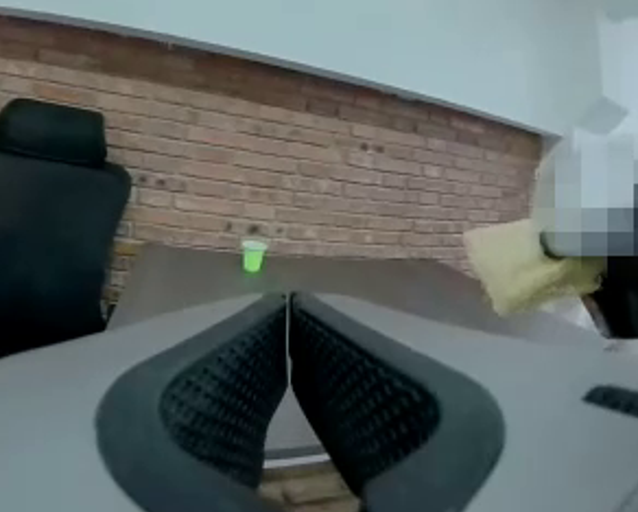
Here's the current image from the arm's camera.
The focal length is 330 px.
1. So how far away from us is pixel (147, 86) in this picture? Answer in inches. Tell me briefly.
Looking through the camera, pixel (147, 86) is about 36.0 in away.
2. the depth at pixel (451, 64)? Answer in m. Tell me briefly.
From where the picture was taken, pixel (451, 64) is about 1.127 m away.
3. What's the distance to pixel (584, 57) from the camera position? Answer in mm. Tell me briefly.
Seen from the camera, pixel (584, 57) lies at a depth of 1419 mm.
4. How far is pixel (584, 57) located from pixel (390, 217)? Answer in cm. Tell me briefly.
The estimated distance from pixel (390, 217) to pixel (584, 57) is 154.1 cm.
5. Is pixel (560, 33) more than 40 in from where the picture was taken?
Yep.
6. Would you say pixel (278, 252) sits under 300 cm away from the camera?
Yep.
